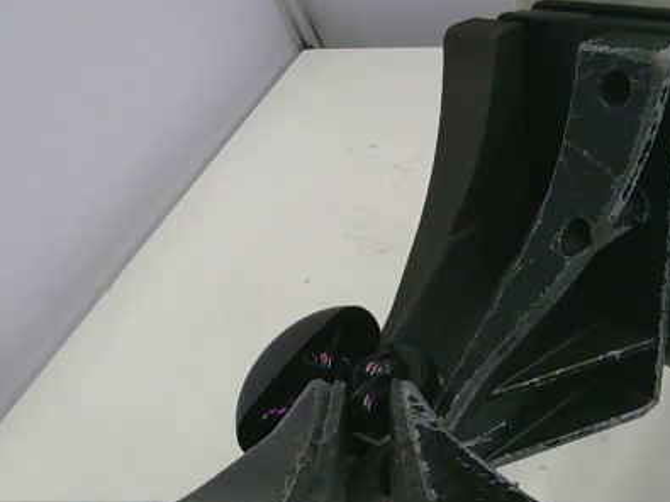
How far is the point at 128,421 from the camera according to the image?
0.568 meters

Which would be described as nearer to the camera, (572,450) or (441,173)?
(441,173)

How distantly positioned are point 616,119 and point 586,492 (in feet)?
1.009

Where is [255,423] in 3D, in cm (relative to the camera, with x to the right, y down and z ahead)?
(-2.0, 4.3, 16.3)

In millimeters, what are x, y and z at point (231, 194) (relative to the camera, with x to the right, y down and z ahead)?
(-111, -60, 735)

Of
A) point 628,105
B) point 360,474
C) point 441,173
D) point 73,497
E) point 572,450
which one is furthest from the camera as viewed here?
point 73,497

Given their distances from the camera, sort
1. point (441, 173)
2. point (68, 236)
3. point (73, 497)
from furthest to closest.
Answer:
point (68, 236) > point (73, 497) > point (441, 173)

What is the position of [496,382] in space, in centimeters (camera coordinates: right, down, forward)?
(4.1, 3.3, 16.5)

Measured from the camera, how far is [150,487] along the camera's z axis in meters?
0.510

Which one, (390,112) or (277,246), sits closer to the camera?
(277,246)

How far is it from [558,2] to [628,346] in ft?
0.298

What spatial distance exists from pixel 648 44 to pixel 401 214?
47.0cm

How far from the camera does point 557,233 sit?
0.155 m

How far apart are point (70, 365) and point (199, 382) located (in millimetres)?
164

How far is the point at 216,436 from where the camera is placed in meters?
0.518

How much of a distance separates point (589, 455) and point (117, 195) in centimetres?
55.3

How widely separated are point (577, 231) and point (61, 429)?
558mm

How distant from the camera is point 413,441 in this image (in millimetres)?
102

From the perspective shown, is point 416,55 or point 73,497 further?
point 416,55

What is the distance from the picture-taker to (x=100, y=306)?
692mm

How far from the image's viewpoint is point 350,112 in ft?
2.462

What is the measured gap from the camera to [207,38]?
809mm

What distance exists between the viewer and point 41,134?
0.664 meters
